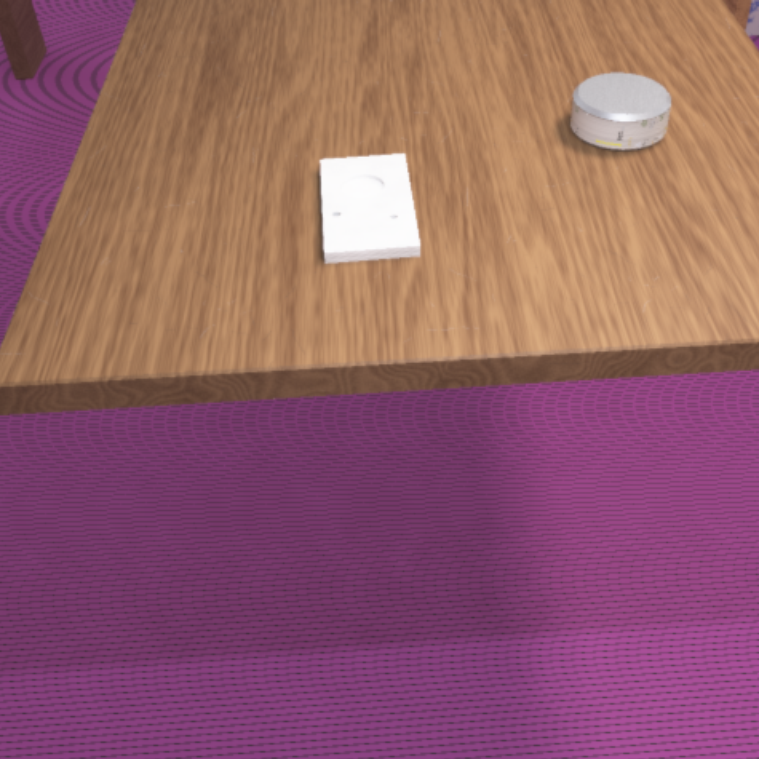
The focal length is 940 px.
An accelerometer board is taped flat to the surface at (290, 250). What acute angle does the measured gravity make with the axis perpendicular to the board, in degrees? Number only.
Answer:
0
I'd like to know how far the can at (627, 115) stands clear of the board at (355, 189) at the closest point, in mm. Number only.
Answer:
154
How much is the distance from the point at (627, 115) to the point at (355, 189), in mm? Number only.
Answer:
237
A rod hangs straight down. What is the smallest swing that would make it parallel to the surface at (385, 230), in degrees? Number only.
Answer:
90
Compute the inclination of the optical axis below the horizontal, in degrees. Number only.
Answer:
44
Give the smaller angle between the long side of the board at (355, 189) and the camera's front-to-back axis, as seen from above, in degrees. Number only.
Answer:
1
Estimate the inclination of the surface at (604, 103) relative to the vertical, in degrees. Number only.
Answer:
89
